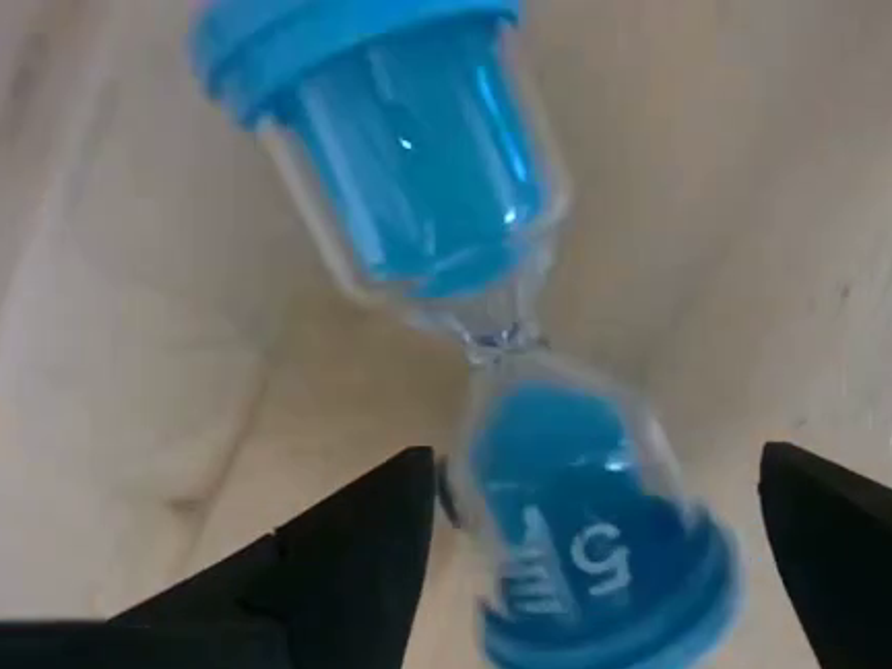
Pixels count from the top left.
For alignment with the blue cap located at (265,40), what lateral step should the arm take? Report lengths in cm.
4 centimeters left
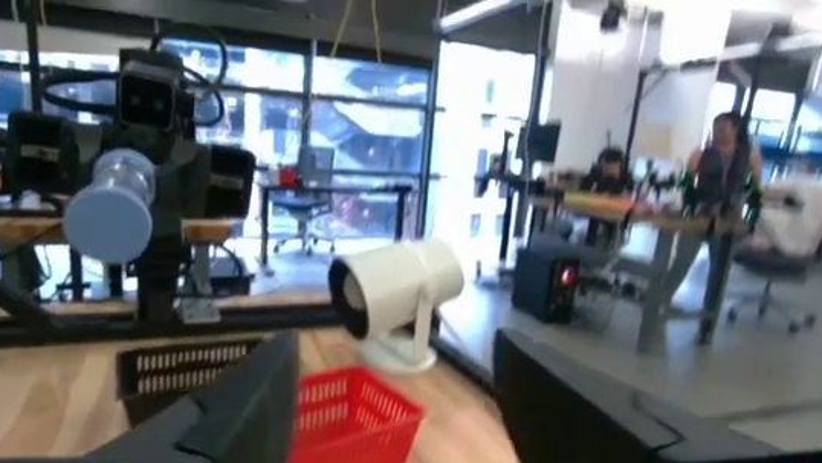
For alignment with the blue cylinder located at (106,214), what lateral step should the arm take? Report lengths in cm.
14 centimeters left
